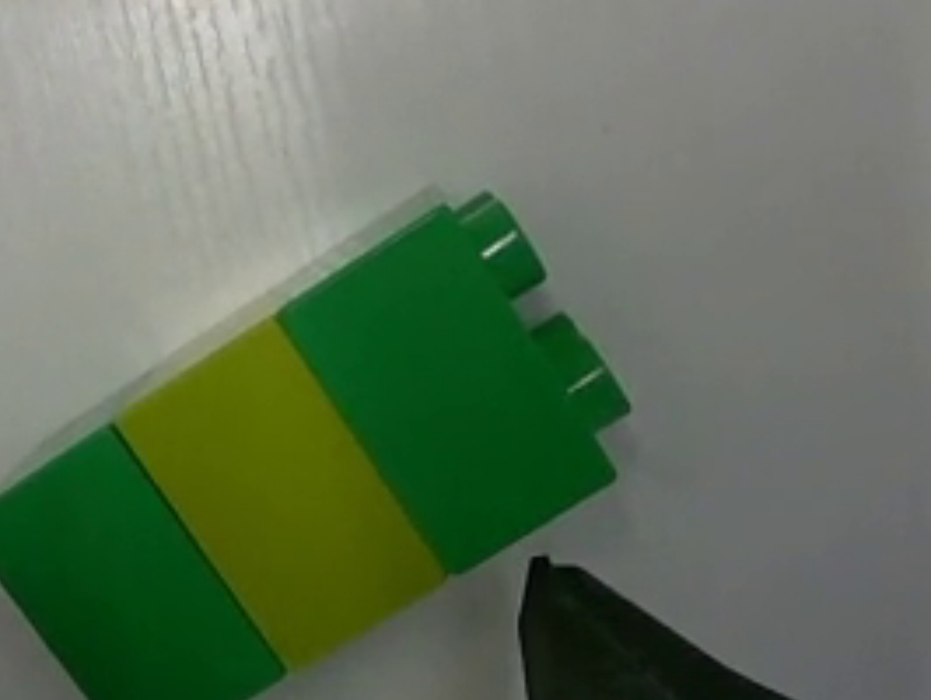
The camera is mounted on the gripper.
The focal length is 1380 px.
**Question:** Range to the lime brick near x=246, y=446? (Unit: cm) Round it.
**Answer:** 13

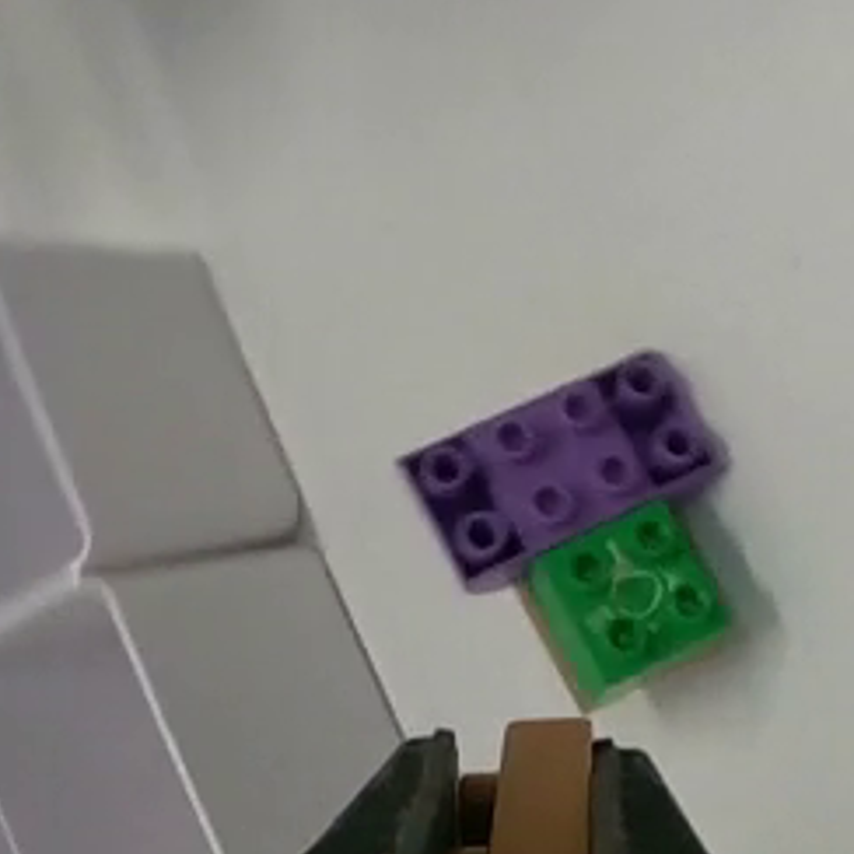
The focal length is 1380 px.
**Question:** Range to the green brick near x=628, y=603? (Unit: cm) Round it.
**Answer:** 29

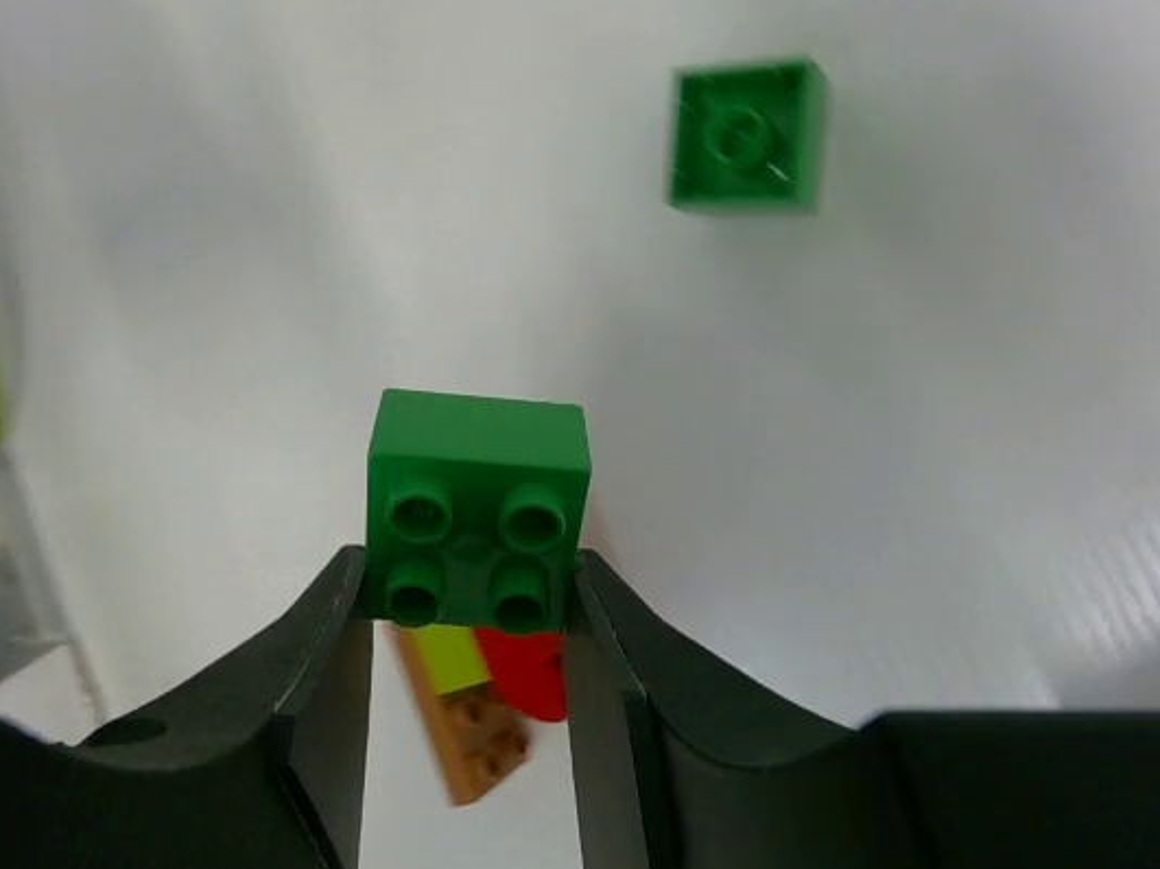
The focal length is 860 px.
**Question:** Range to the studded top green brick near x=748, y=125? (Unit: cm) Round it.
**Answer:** 20

